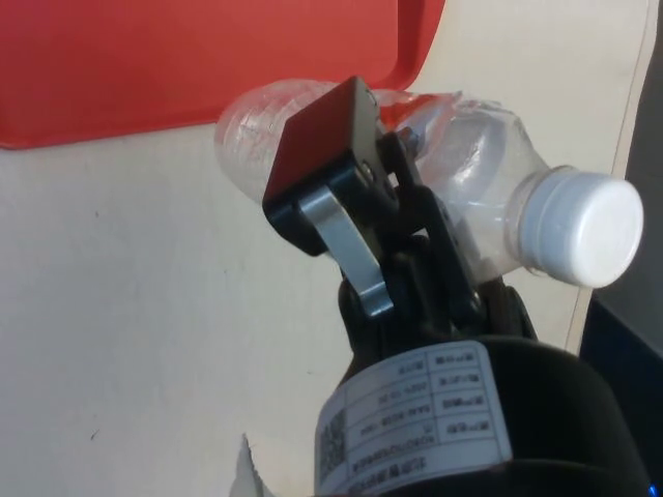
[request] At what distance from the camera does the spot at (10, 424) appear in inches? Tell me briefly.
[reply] Roughly 24.0 inches.
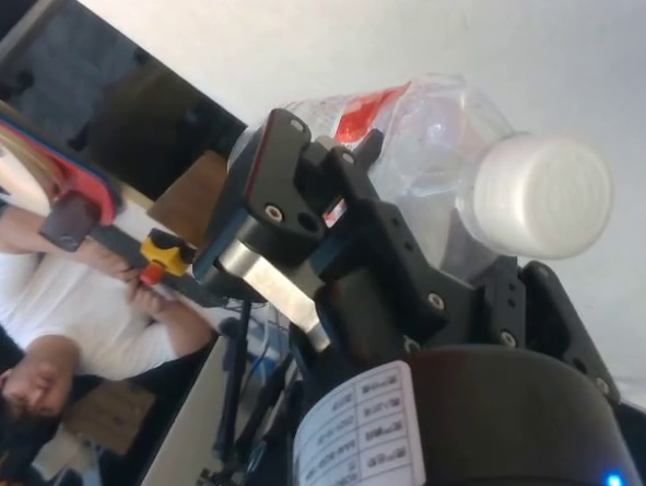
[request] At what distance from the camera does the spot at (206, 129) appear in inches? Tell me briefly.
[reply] Roughly 59.9 inches.
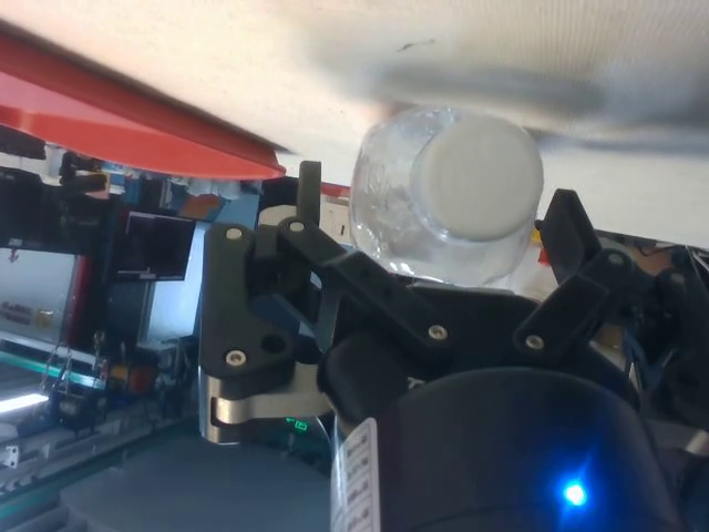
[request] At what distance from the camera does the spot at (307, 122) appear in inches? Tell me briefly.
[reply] Roughly 13.0 inches.
